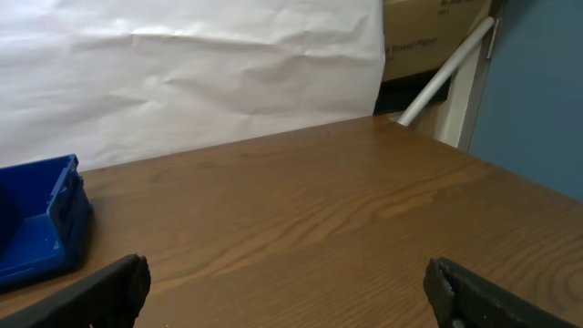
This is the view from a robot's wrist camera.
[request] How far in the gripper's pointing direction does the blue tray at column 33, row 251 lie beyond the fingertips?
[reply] ~18.8 cm
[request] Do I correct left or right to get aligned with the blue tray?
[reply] Left
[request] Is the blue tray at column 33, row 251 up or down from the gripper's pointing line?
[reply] Down
